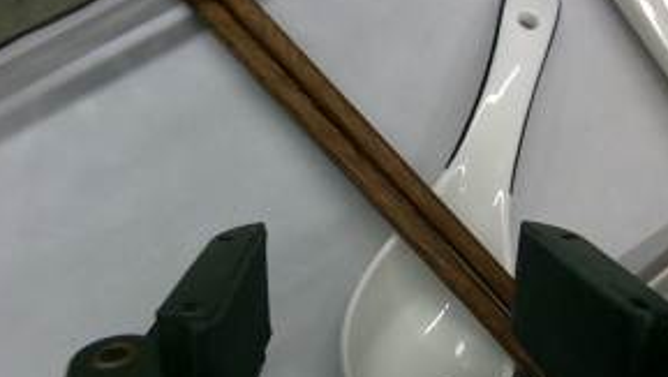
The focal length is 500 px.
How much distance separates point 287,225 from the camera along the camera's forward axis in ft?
0.460

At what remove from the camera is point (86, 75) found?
15.1 centimetres

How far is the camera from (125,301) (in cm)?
13.6

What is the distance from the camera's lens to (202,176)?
14.4 centimetres

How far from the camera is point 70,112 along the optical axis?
0.148 metres

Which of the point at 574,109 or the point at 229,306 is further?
the point at 574,109

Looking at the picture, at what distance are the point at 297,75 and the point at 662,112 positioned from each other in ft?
0.356

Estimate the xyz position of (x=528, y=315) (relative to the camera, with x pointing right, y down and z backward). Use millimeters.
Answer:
(36, 23, -89)

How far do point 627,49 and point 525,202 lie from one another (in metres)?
0.059

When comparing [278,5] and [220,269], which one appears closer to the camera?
[220,269]

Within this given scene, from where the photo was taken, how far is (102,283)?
0.137 metres

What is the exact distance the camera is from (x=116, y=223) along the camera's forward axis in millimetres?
141

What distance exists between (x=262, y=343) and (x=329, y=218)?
54mm

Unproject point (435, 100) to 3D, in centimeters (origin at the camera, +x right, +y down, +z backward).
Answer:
(3.0, -2.6, -14.8)

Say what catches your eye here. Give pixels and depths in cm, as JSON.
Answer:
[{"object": "glossy white spoon", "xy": [442, 338], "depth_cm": 13.0}]

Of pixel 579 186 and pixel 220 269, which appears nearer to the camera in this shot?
pixel 220 269

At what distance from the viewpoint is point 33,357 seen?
0.434ft
